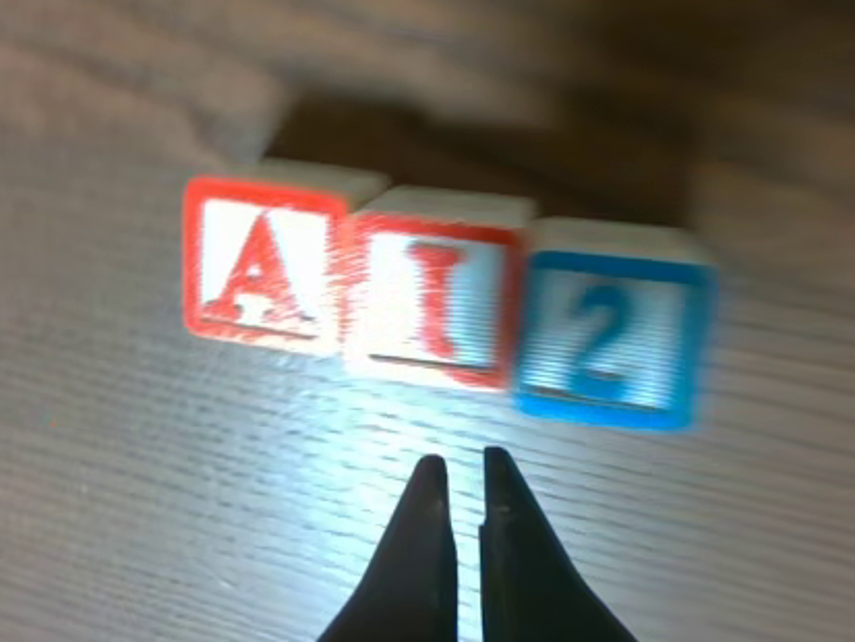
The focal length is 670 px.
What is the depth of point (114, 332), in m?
0.160
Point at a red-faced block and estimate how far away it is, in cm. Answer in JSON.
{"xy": [437, 251], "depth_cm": 11.2}
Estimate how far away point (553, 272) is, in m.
0.110
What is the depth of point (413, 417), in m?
0.154
